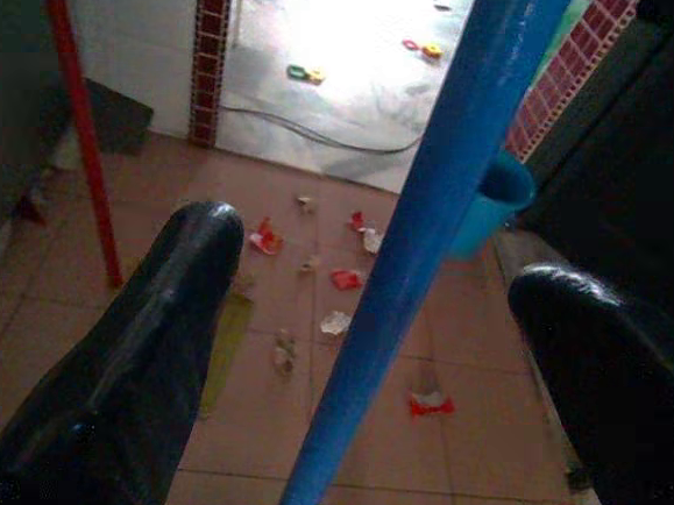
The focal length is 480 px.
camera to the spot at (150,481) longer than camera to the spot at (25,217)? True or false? False
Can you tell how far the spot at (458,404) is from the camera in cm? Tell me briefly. Roughly 103.0 centimetres from the viewpoint.
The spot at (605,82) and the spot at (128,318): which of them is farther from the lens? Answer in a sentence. The spot at (605,82) is the farther one.
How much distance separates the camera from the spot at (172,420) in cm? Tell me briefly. Maybe 7.1 centimetres.
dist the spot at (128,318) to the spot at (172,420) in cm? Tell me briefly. Straight line: 1.8 centimetres.
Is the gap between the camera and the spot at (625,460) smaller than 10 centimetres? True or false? True
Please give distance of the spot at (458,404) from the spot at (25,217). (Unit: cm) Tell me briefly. Straight line: 102.3 centimetres.
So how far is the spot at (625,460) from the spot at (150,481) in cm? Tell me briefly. 6.9 centimetres
